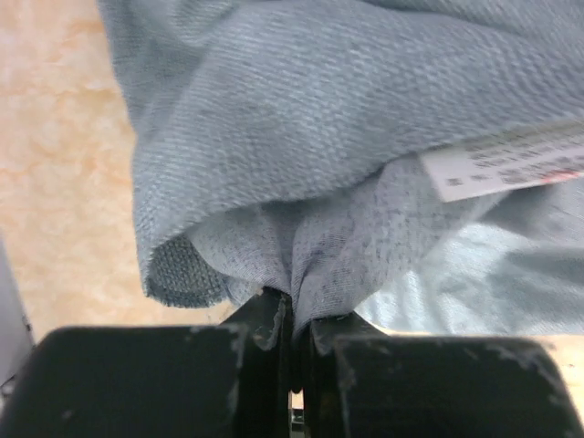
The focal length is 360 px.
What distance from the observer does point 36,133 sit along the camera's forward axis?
312 mm

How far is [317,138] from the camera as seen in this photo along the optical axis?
123mm

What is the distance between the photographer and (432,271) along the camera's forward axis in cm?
27.0

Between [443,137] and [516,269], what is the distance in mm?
192

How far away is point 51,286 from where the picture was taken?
0.373m

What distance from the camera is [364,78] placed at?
0.121 meters

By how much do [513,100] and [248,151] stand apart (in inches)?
3.50

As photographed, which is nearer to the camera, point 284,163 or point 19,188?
point 284,163

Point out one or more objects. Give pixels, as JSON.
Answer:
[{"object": "white sewn-in label", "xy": [511, 164]}]

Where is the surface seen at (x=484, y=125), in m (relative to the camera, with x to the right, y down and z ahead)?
(0.060, -0.030, 0.114)

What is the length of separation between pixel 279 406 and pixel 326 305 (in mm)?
33

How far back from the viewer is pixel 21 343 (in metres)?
0.426

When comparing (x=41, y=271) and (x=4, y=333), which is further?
(x=4, y=333)

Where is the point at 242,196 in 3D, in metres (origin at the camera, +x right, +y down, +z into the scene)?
(-0.019, -0.008, 0.123)

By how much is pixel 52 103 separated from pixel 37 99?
13mm

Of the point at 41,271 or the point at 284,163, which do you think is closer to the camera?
the point at 284,163

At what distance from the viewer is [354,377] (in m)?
0.032

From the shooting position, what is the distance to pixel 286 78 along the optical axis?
0.126 metres
